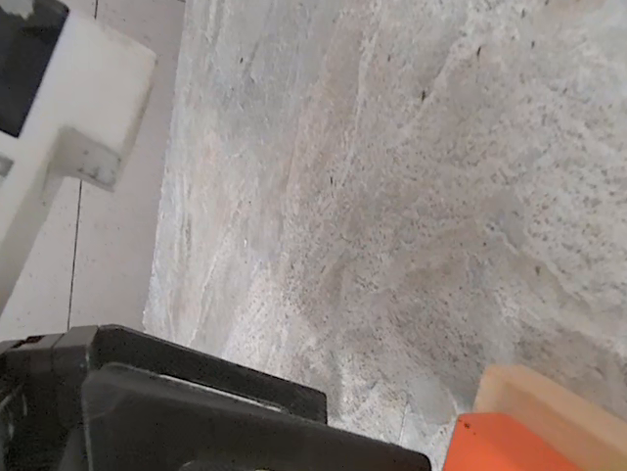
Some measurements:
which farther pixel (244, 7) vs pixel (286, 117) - Pixel (244, 7)
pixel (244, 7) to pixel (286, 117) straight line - 90 mm
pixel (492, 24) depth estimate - 189 mm
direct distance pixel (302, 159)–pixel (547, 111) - 140 mm
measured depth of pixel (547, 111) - 165 mm
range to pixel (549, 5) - 170 mm
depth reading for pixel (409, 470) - 148 mm
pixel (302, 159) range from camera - 291 mm
